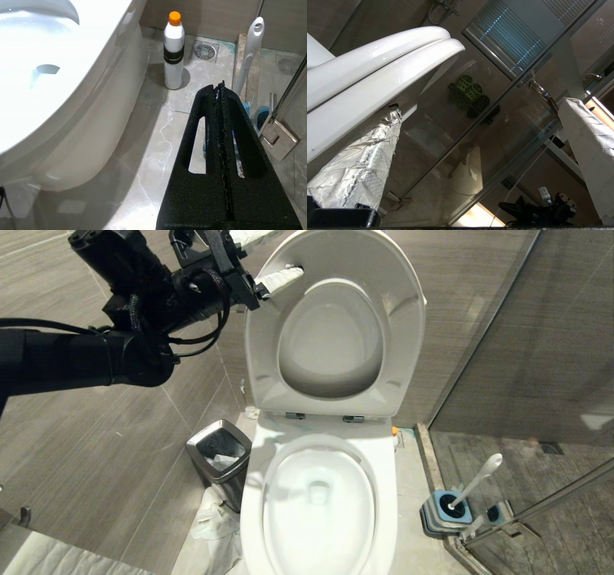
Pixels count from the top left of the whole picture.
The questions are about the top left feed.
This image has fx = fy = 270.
ok so pixel x=42, y=213 and pixel x=79, y=68, which one is further away from the camera in this shot
Reply in plain English.
Pixel x=42, y=213 sits farther back.
What distance is pixel x=103, y=226 from the camera at, in mm? A rough figure will do. Reply in plain English.
About 676 mm.
Depth to the white orange-capped cleaner bottle at x=174, y=51, please. In mm, please. A rough figure will do. Reply in plain English.
Close to 715 mm.
the camera and pixel x=35, y=54 less than 880 mm apart? Return a boolean.
true
What distance separates pixel x=87, y=215 from the camera, in mm? A rough figure will do. Reply in plain English.
About 691 mm.
distance camera pixel x=28, y=23
In mm, please. A rough figure will do. Reply in plain English.
Its depth is about 602 mm.
i need the depth for pixel x=129, y=227
In mm, please. A rough figure will do. Reply in plain English.
Somewhere near 666 mm.
